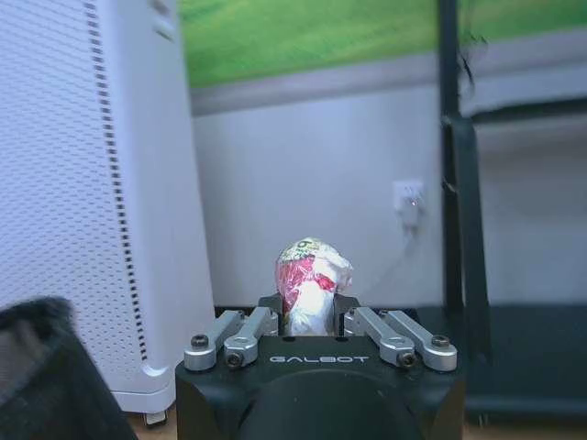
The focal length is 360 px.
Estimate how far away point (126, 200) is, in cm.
62.6
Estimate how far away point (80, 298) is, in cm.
67.5
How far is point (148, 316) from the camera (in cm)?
66.2
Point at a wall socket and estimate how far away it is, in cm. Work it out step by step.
Pixel: (404, 188)
Edge pixels: (393, 195), (423, 195)
Apparent size = 423 - 393 = 30 px
Real size ≈ 7.9 cm
Depth = focal length · real size / apparent size = 360 · 7.9 / 30 = 94.8 cm
